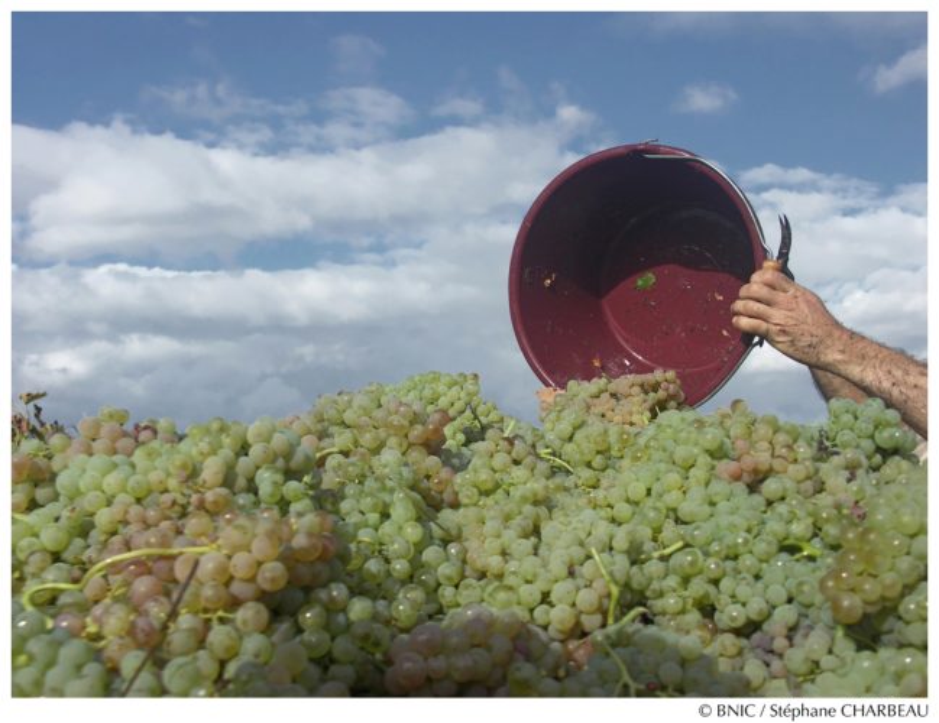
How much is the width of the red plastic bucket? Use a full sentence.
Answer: The physical width of the red plastic bucket comes out to 1.0 feet.
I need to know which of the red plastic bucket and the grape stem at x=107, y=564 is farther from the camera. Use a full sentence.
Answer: Given the red plastic bucket and the grape stem at x=107, y=564, the farther one from the lens is the red plastic bucket.
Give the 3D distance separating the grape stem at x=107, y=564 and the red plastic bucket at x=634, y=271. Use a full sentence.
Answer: Taking depth into account, the grape stem at x=107, y=564 and the red plastic bucket at x=634, y=271 are 2.6 feet apart.
